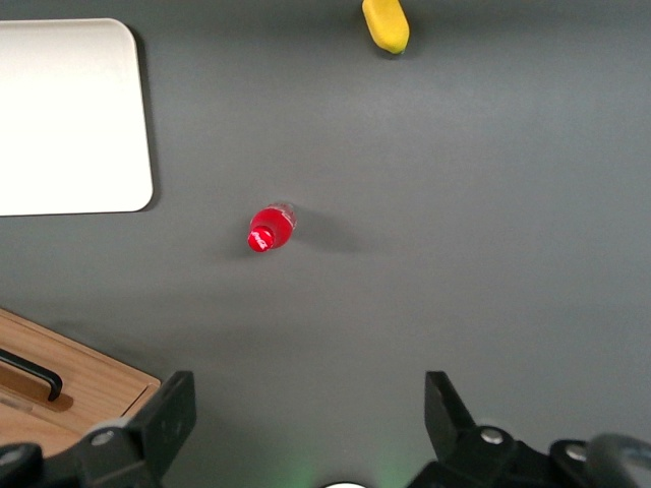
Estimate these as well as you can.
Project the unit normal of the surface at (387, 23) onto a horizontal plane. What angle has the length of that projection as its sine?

2°.

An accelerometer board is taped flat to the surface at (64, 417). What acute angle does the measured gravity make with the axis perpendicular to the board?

88°.

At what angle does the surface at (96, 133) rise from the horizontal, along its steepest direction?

0°.

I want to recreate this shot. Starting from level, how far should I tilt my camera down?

78°.

